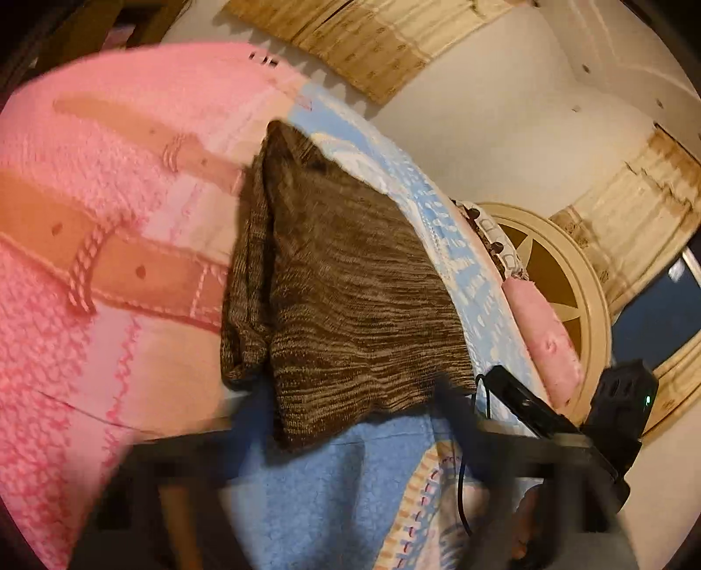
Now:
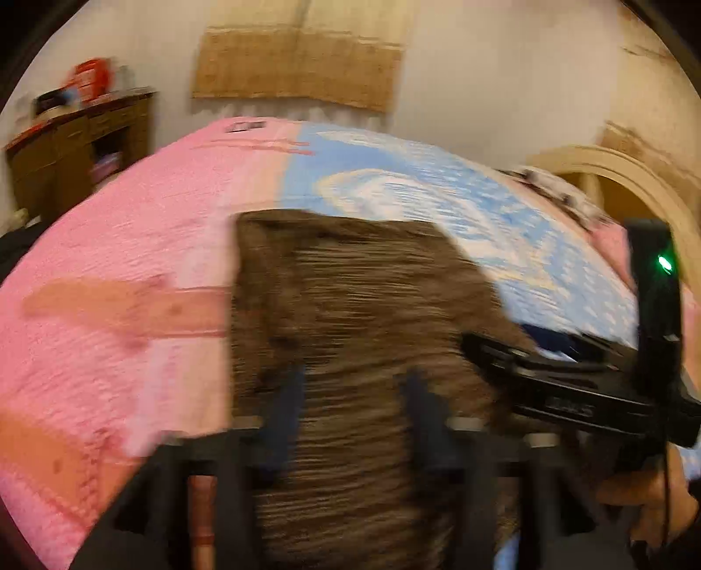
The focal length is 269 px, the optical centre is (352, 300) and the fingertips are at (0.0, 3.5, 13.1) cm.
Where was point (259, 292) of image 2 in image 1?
[274, 181]
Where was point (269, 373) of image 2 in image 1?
[268, 241]
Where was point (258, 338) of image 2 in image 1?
[265, 210]
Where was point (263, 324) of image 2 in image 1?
[272, 199]
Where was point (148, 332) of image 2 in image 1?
[182, 167]
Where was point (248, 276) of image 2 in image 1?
[266, 167]
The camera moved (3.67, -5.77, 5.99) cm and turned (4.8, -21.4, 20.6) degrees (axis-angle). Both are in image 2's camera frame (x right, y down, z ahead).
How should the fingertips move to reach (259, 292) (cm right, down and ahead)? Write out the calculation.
Match in image 1: (274, 181)
Lens distortion: too large to triangulate
Estimated depth ≈ 14.3 cm
Right of the camera ≈ -5.2 cm
Down from the camera ≈ -0.5 cm
From the fingertips = (right, down, depth) - fingertips = (-5.2, -0.5, 14.3) - (0.0, 3.5, 13.1) = (-5.2, -4.0, 1.2) cm
Between the fingers? no
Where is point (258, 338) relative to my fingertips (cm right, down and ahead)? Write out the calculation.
Match in image 1: (265, 210)
Lens distortion: too large to triangulate
Estimated depth ≈ 12.7 cm
Right of the camera ≈ -4.7 cm
Down from the camera ≈ 1.8 cm
From the fingertips = (right, down, depth) - fingertips = (-4.7, 1.8, 12.7) - (0.0, 3.5, 13.1) = (-4.7, -1.7, -0.4) cm
Between the fingers? maybe
